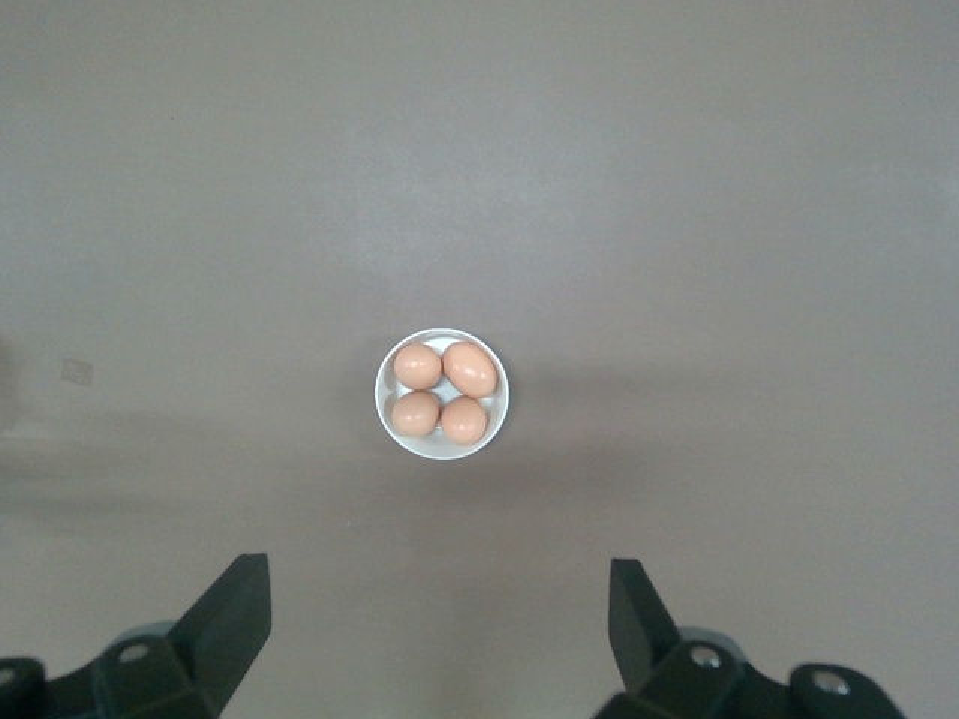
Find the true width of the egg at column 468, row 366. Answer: My estimate is 56 millimeters.
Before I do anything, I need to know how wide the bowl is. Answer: Maybe 121 millimeters.
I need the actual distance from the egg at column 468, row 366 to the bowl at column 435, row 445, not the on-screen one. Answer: About 80 millimeters, straight-line.
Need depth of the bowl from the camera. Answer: 529 millimeters, roughly.
